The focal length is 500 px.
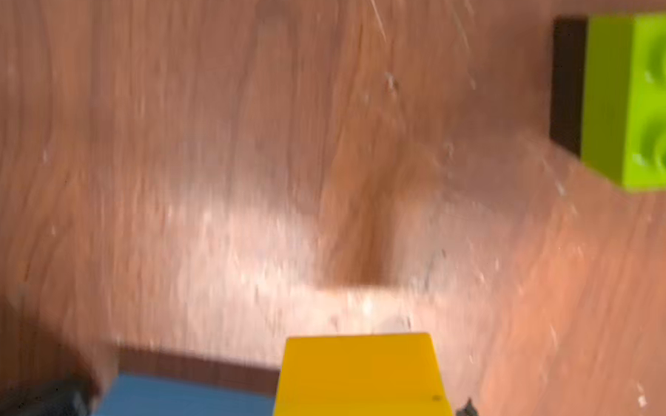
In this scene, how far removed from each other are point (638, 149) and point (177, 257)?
12.0cm

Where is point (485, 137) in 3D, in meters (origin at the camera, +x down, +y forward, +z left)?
(-0.018, 0.132, -0.042)

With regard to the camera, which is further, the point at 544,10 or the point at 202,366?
the point at 202,366

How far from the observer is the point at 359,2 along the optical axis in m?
0.123

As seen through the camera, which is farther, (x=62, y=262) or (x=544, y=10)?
(x=62, y=262)

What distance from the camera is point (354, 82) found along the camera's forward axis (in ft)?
0.426

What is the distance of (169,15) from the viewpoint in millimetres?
127

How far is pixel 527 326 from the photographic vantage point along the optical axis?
15.0cm

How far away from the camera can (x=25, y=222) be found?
0.147 m

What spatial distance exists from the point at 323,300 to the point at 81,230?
7.0 centimetres

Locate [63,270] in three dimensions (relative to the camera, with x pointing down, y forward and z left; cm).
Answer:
(1.6, 15.1, 7.5)

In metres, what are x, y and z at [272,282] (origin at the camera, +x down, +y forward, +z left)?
(0.020, 0.149, 0.017)

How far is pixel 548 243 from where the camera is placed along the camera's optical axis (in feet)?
0.461

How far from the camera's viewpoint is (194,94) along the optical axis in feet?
0.437

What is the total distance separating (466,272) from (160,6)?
106 mm

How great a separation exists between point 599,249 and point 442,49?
0.237 ft

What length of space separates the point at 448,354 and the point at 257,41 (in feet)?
0.335

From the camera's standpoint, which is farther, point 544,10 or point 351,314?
point 351,314

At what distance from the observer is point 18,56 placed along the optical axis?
0.132m

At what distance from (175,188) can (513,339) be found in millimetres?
108

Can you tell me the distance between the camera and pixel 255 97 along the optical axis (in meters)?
0.132
